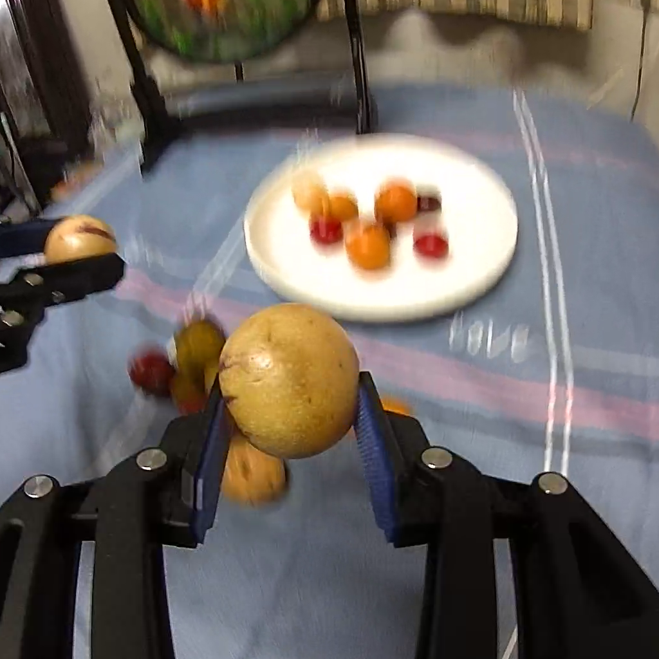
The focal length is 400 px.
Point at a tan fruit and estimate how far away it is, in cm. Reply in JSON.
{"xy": [77, 237], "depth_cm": 16.0}
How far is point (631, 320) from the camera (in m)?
0.24
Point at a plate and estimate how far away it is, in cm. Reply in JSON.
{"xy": [478, 216], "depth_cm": 35.3}
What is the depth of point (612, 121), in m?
0.44
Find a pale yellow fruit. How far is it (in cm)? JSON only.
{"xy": [288, 367], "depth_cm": 10.0}
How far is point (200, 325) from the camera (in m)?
0.29
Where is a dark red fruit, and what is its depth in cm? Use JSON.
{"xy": [152, 373], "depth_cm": 28.5}
